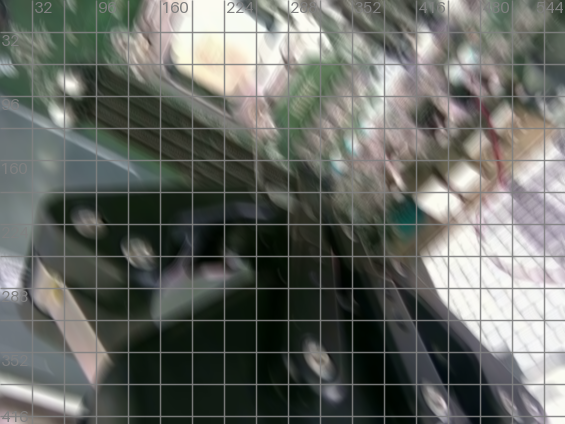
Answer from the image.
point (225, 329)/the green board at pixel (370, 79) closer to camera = point (225, 329)
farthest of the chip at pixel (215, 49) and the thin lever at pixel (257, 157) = the thin lever
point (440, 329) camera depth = 9.7 cm
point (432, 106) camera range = 20.2 cm
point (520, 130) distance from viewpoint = 19.2 cm
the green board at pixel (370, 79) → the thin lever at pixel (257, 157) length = 8.0 cm
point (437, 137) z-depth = 20.1 cm
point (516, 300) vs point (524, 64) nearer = point (516, 300)
